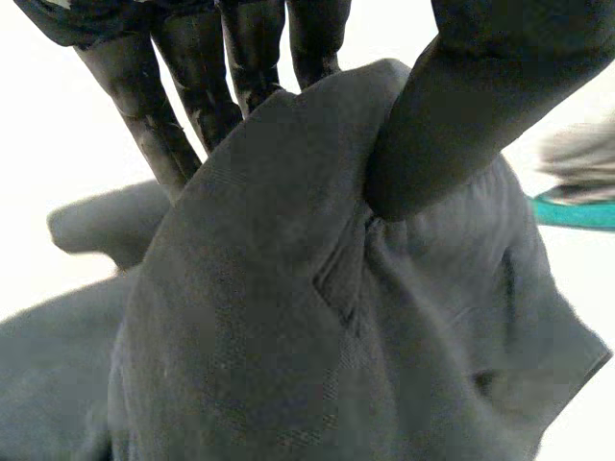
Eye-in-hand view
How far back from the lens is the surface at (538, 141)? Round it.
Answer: Its depth is about 56 cm.
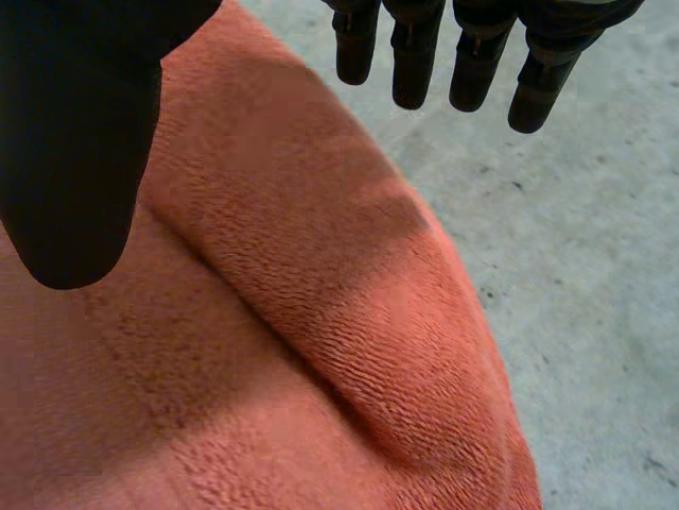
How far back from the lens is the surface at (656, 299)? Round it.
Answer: Its depth is about 38 cm.
